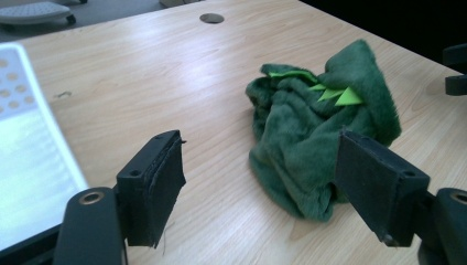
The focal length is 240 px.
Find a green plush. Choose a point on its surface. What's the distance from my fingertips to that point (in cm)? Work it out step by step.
Where the fingertips would meet: at (254, 148), depth ≈ 11.4 cm
Green plush: at (306, 104), depth ≈ 20.8 cm
Forward = object depth − fingertip depth = 20.8 − 11.4 = 9.4 cm
Right of the fingertips ≈ 5.4 cm
Down from the fingertips ≈ -3.2 cm
Distance = √(forward² + right² + down²) = √(9.4² + 5.4² + (-3.2)²) = 11.3 cm
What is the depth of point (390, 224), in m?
0.070
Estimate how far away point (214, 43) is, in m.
0.410
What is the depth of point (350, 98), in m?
0.167
